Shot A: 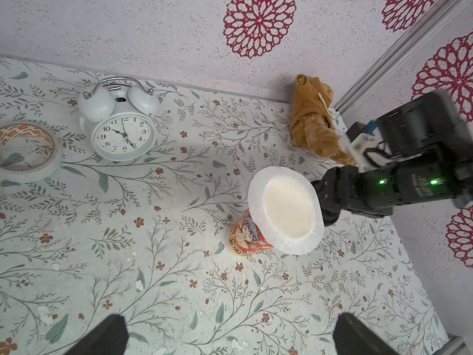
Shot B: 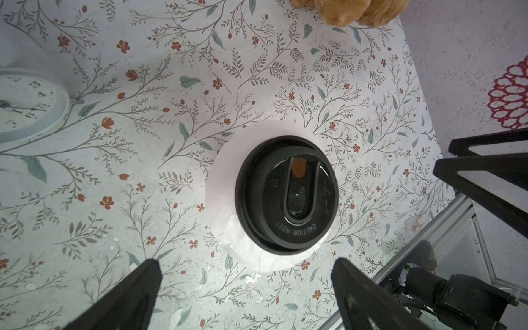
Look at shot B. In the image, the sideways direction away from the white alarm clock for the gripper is right.
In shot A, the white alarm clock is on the left.
